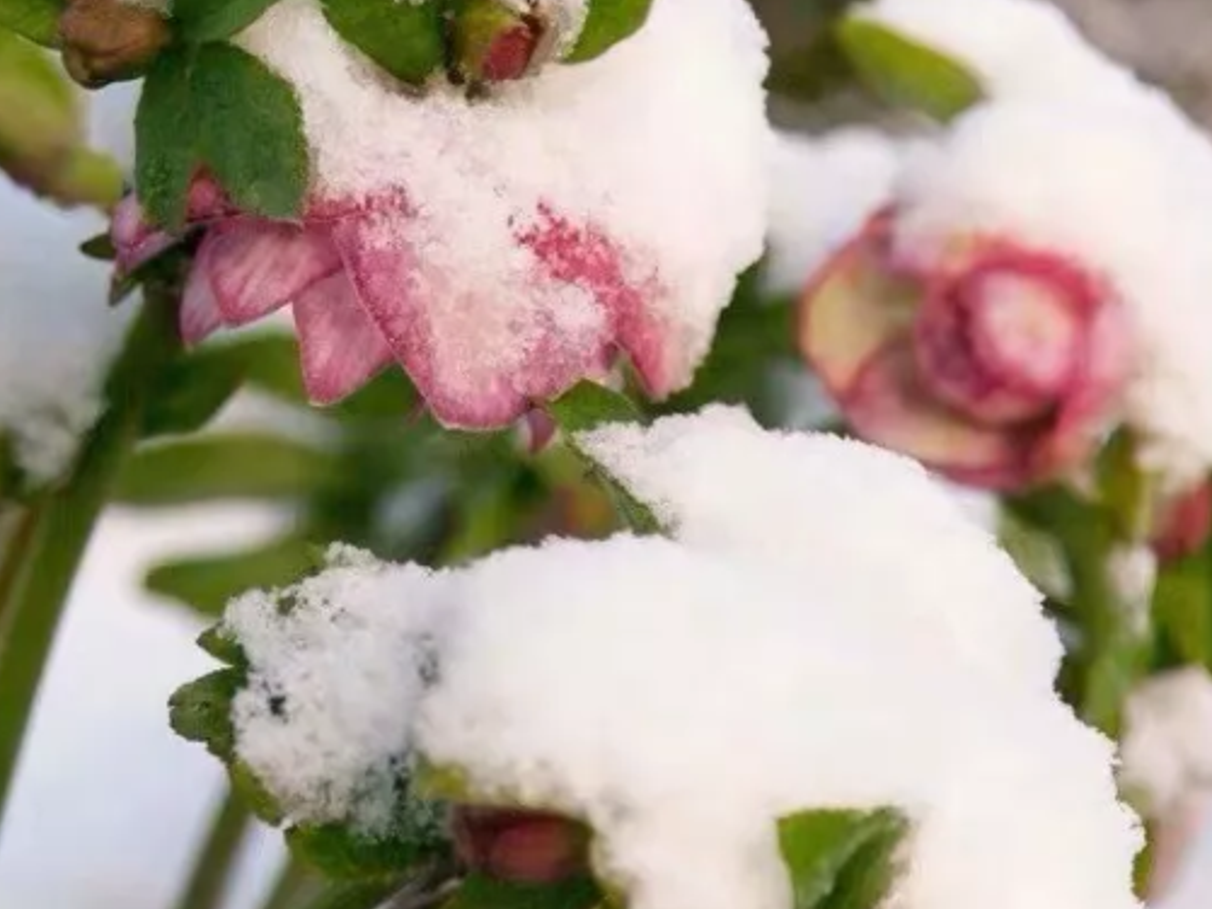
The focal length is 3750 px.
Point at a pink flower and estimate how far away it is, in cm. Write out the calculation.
Position in the image: (412, 305)
Opposite edges: (117, 247), (693, 359)
Size in pixels = √((693 − 117)² + (359 − 247)²) = 587 px
Actual size ≈ 6.4 cm
Distance from the camera = focal length × actual size ÷ size in pixels = 3750 × 6.4 ÷ 587 = 40.9 cm
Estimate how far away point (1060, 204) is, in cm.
52.2
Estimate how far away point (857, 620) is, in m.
0.383
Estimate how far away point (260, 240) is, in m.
0.414
